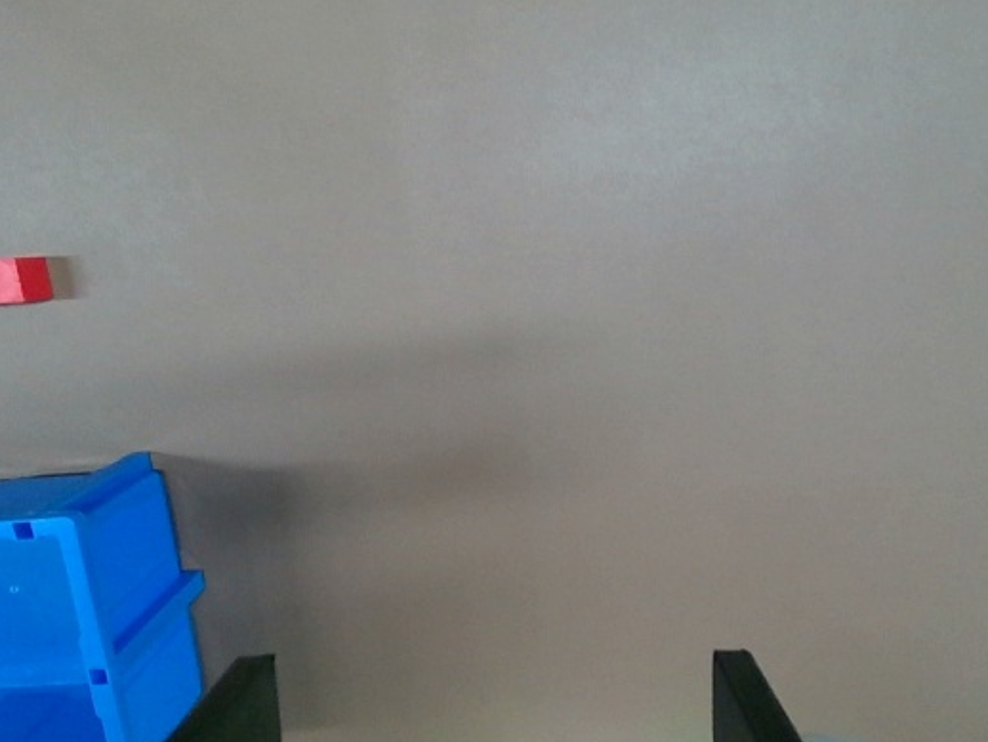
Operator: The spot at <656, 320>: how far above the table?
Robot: 0 millimetres.
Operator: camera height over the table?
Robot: 604 millimetres.
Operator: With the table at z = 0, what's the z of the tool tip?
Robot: 461 millimetres.
